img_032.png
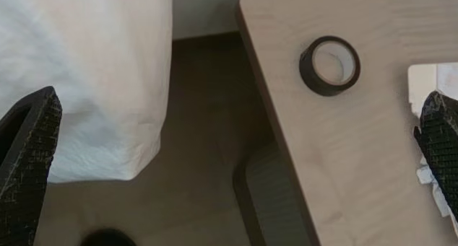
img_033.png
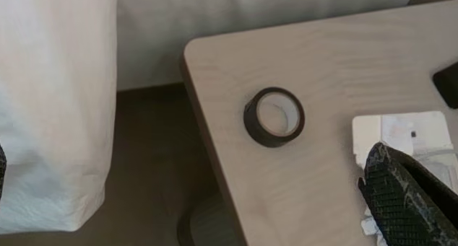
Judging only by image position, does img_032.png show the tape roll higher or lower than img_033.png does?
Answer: Higher
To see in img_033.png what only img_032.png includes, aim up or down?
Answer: Down
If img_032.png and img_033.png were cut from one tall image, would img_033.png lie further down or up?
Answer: Up
